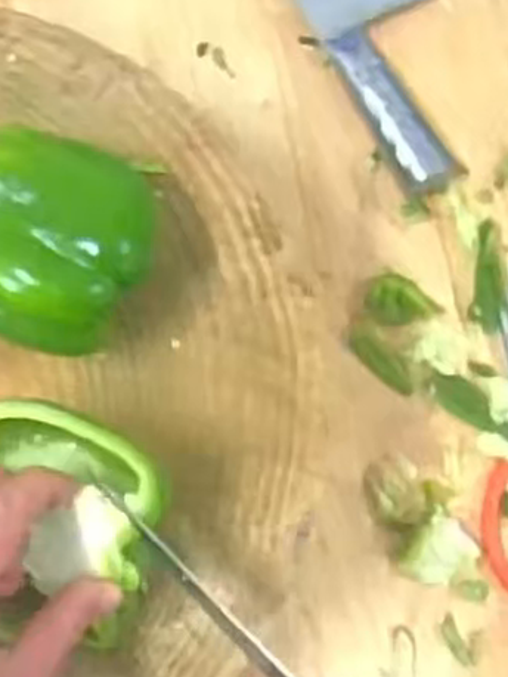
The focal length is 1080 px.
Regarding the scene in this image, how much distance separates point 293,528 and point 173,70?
13.63 inches

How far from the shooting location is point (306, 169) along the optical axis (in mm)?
696

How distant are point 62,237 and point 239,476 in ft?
0.440

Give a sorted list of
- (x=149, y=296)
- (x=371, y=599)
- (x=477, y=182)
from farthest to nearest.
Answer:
(x=477, y=182) > (x=371, y=599) > (x=149, y=296)

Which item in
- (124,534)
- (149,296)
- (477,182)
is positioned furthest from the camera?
(477,182)

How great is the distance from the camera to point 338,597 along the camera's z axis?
631mm

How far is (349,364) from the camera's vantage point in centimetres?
65.9

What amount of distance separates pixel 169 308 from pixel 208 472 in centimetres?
8.0

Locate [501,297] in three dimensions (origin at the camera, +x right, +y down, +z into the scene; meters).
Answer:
(0.150, -0.024, 0.668)

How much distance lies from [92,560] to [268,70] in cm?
37.9

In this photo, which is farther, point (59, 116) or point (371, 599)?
point (371, 599)

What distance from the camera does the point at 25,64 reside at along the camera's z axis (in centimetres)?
53.5

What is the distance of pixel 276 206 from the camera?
0.694 m

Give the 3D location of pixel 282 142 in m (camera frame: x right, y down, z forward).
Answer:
(0.018, -0.124, 0.701)

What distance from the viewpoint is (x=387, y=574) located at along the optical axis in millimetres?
630

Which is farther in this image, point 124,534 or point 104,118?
point 104,118

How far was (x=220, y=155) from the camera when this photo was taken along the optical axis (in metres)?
0.524

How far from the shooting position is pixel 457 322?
2.188ft

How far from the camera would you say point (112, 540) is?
439mm

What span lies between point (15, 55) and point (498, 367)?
32.8 cm

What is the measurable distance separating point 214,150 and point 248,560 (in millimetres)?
196

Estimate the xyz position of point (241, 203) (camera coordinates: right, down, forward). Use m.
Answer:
(-0.006, -0.063, 0.518)

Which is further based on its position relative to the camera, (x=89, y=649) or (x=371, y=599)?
(x=371, y=599)
